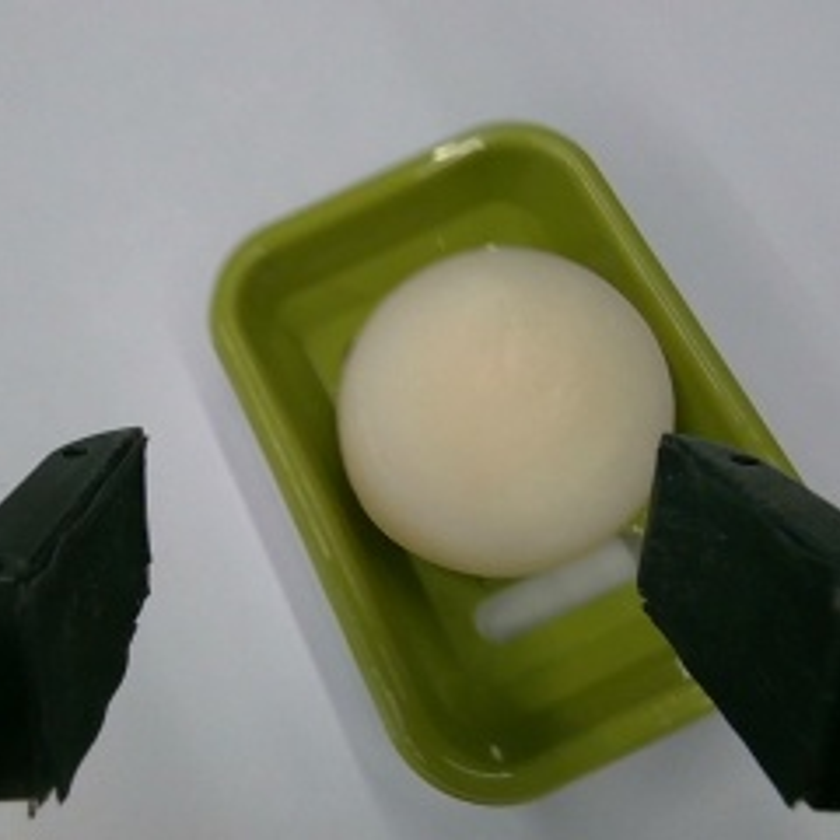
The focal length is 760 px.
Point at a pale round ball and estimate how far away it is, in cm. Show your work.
Position in the image: (509, 428)
Opposite edges: (447, 564), (559, 255)
Apparent size = √((559 - 447)² + (564 - 255)²) = 329 px
True size ≈ 6.6 cm
Distance from the camera = focal length · true size / apparent size = 760 · 6.6 / 329 = 15.2 cm
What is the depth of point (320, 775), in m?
0.174
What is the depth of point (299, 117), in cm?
21.8
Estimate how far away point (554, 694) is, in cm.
15.9
